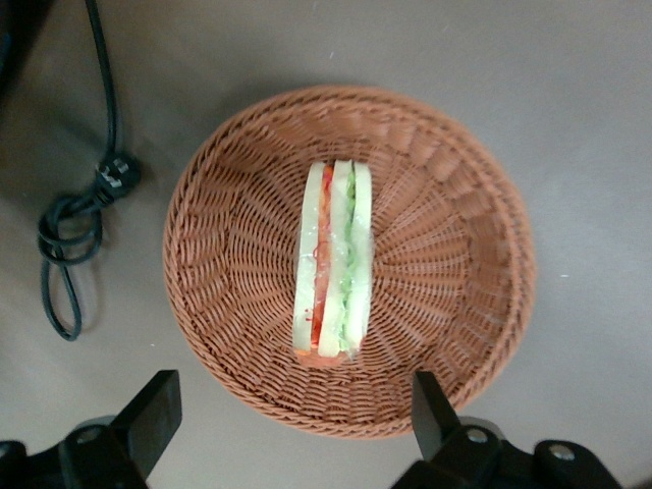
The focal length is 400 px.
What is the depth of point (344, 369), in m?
0.38
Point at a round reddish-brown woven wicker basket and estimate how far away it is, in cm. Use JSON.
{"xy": [449, 305], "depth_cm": 34.3}
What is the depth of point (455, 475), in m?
0.08
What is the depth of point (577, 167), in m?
0.31
